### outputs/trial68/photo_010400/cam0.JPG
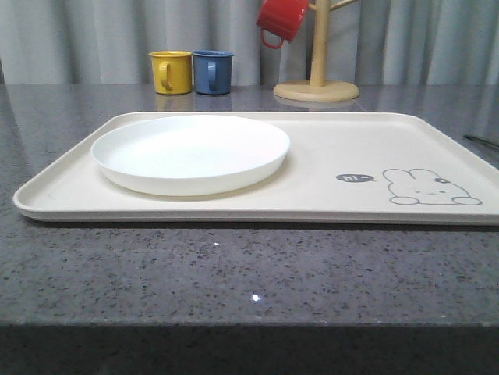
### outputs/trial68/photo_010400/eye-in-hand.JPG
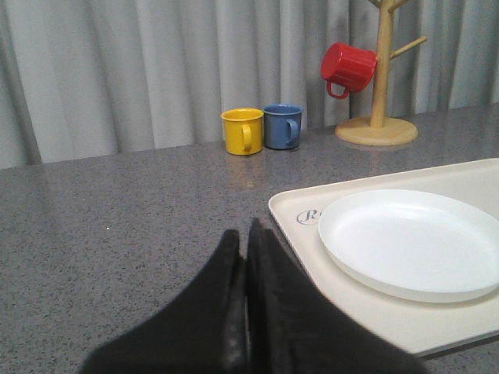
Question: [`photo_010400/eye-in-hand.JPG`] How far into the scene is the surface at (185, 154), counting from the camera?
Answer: 28.1 inches

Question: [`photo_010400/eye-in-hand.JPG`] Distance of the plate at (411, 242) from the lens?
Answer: 16.2 inches

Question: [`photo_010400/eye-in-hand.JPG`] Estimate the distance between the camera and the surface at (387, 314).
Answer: 12.8 inches

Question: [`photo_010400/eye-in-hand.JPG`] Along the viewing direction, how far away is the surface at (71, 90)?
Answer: 26.2 inches

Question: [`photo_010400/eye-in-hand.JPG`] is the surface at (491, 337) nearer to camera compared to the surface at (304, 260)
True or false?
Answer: True

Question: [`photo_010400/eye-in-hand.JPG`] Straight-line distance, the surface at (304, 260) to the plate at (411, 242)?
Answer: 4.7 inches

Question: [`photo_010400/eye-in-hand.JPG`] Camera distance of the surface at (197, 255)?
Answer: 16.4 inches

